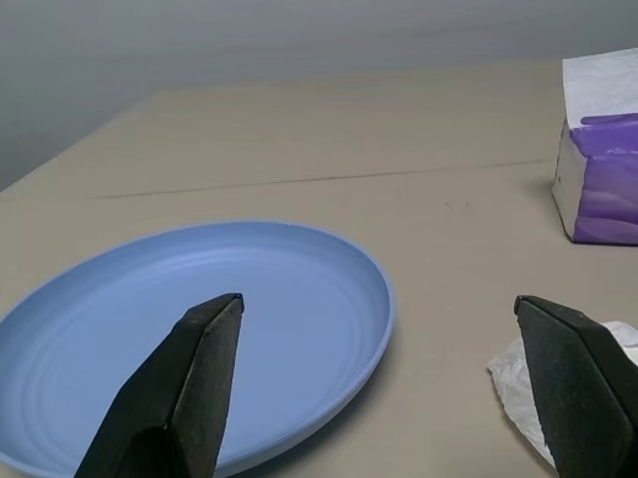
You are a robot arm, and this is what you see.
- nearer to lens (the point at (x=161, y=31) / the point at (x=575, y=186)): the point at (x=575, y=186)
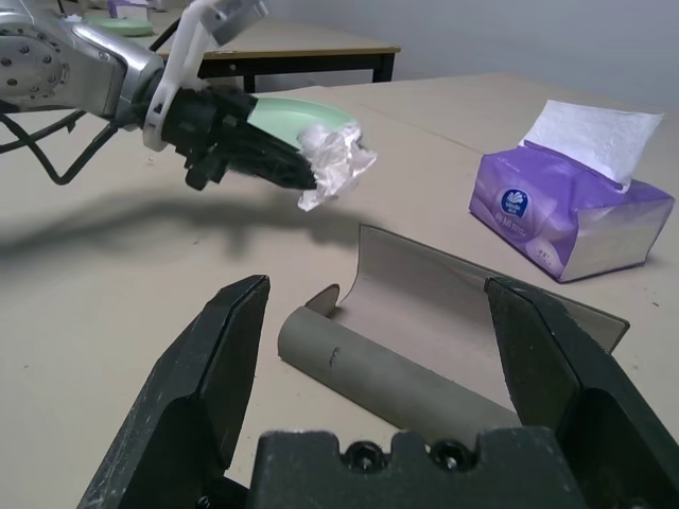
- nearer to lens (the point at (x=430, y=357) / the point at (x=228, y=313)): the point at (x=228, y=313)
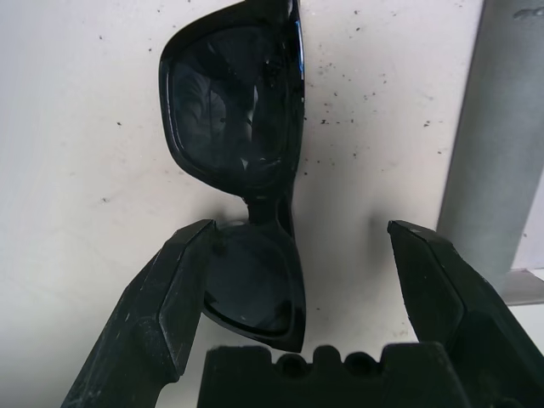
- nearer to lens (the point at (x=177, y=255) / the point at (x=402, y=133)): the point at (x=177, y=255)
